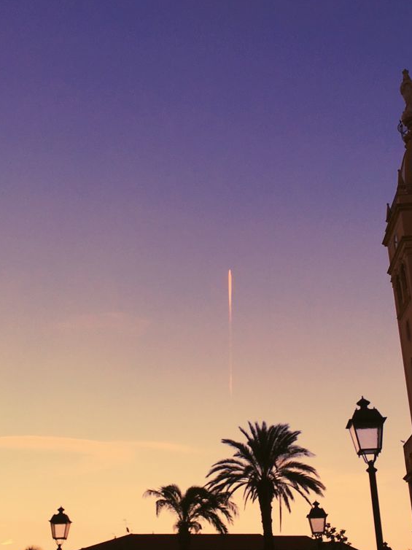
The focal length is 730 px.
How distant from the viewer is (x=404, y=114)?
62.6 meters

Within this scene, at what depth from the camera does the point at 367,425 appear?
33.2 feet

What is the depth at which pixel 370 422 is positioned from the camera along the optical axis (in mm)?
10125

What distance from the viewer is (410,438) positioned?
180ft

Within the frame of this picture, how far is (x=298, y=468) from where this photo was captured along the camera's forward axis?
133 ft

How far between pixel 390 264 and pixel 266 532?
27.9m

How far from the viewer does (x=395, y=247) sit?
57.2m

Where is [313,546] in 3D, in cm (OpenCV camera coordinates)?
(871, 2207, 5799)

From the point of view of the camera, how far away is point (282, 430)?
134ft

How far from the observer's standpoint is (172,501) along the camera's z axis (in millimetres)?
46973

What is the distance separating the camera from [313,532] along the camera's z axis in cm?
1823

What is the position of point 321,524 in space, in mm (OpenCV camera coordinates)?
(2903, 6292, 18008)

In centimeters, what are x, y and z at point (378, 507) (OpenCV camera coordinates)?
(234, 316, 972)
